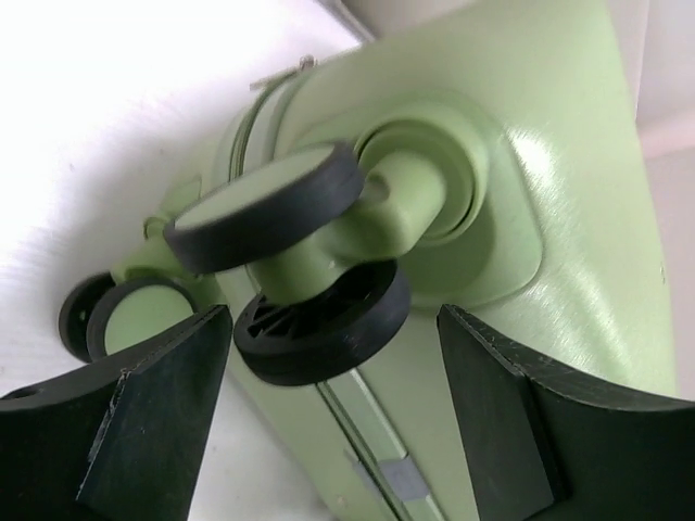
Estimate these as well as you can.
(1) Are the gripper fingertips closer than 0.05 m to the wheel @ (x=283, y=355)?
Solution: Yep.
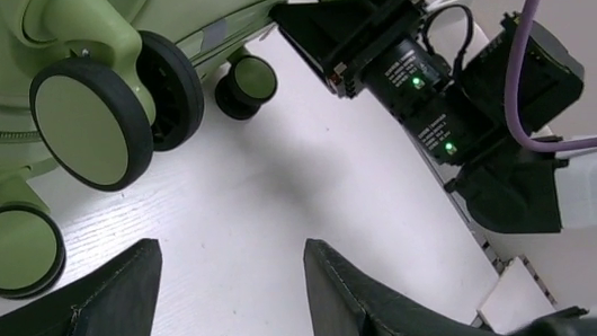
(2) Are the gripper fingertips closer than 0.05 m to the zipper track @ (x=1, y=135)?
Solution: Nope.
